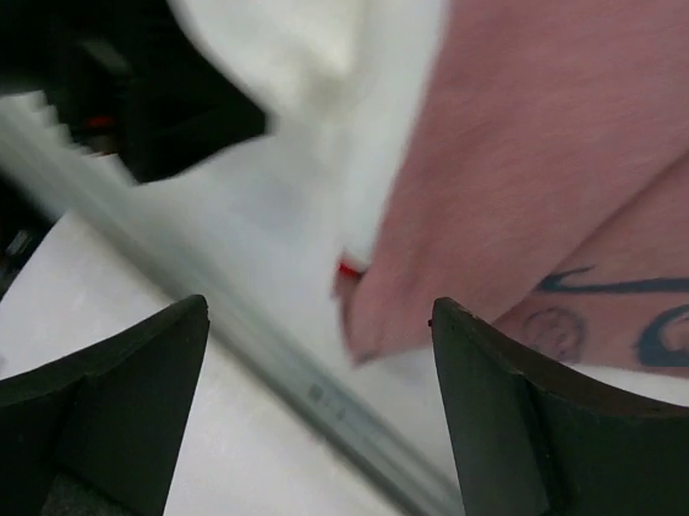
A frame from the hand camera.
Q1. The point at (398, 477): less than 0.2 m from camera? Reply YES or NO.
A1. NO.

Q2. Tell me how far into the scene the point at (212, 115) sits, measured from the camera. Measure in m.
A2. The point at (212, 115) sits about 0.228 m away.

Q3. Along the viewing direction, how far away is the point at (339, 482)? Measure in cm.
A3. 37.6 cm, roughly.

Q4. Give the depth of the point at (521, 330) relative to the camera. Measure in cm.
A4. Depth: 29.4 cm.

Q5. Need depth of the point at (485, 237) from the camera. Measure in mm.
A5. The point at (485, 237) sits about 277 mm away.

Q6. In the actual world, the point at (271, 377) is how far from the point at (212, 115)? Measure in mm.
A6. approx 229 mm

